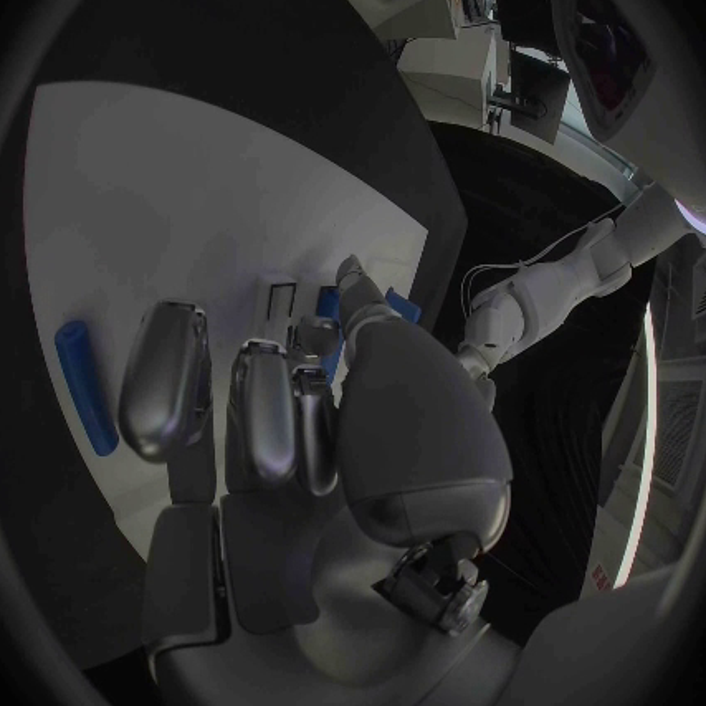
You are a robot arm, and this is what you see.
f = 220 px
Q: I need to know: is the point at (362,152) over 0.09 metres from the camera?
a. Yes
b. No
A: a
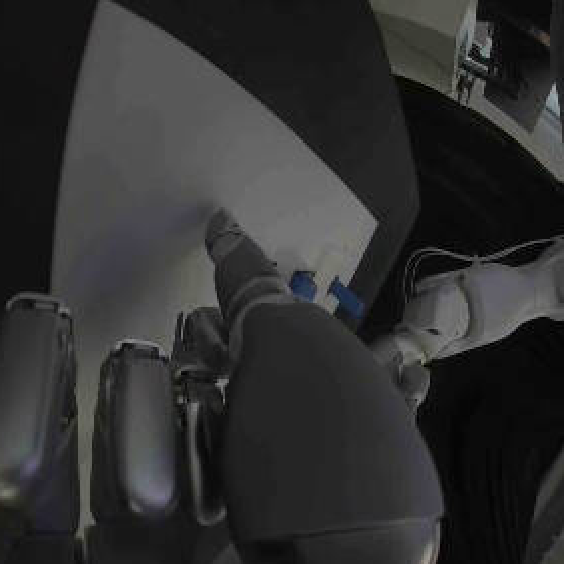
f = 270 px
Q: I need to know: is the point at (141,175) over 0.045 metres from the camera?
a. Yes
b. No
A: a
